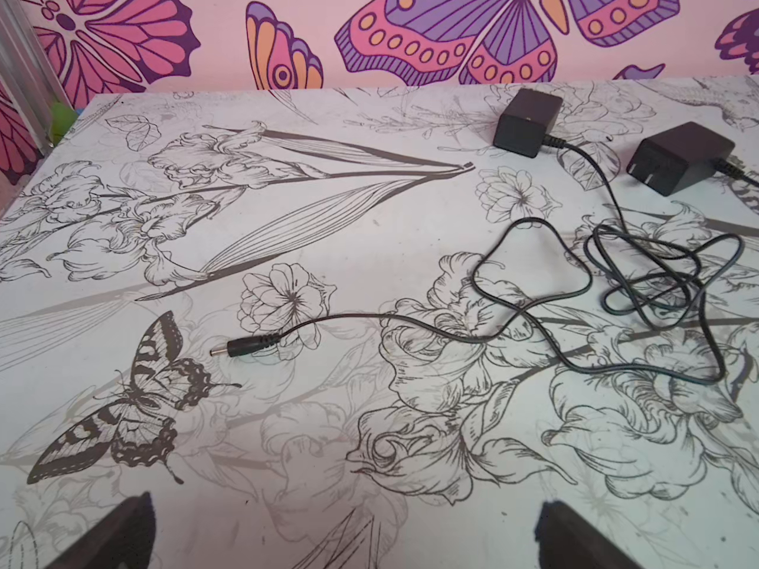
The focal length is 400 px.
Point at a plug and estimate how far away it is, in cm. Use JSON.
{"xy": [677, 158], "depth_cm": 26.0}
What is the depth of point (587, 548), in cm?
7.5
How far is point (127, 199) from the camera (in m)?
0.285
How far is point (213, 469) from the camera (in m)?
0.169
